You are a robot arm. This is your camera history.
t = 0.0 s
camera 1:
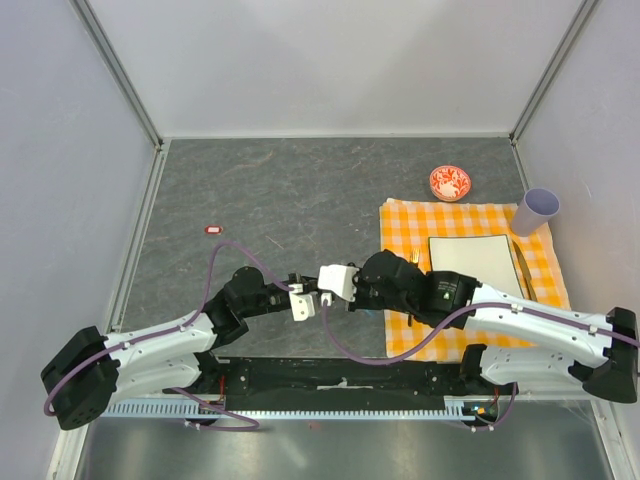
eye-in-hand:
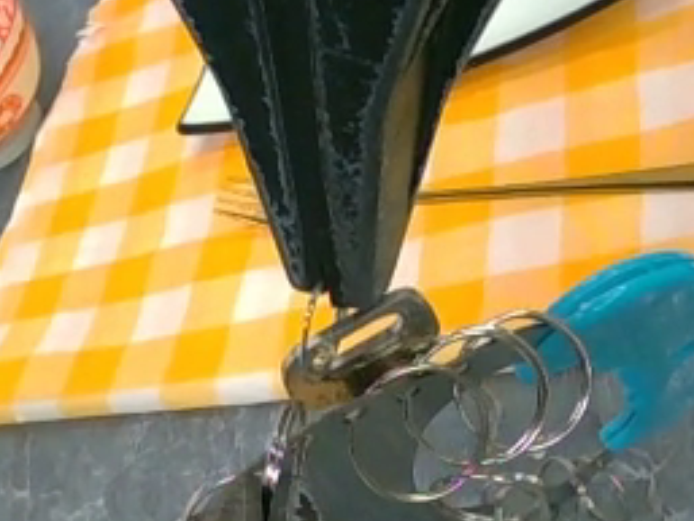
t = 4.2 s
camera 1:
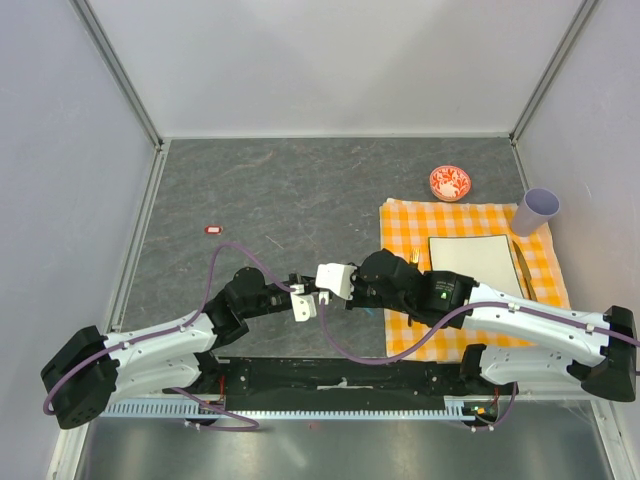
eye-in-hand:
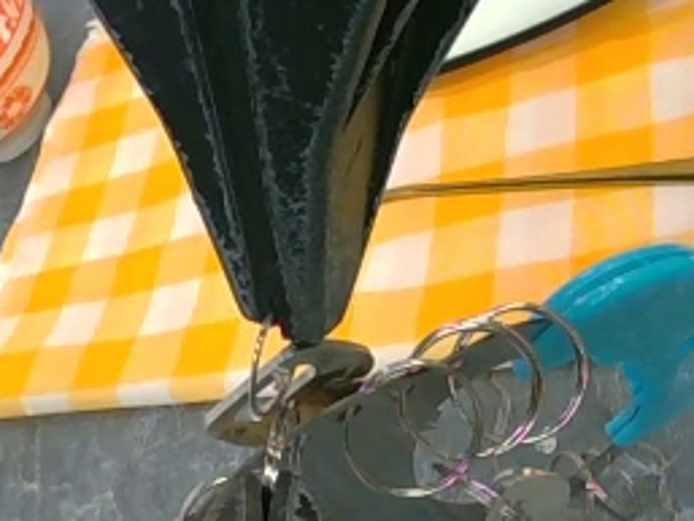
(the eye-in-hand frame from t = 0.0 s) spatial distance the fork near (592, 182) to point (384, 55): 27.2 cm
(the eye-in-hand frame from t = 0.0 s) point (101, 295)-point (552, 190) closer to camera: Point (552, 190)
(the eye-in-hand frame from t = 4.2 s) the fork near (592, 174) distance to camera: 36.3 cm
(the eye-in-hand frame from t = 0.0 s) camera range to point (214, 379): 39.3 cm
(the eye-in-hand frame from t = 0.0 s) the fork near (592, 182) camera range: 36.4 cm
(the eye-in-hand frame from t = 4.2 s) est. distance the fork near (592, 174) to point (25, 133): 32.9 cm
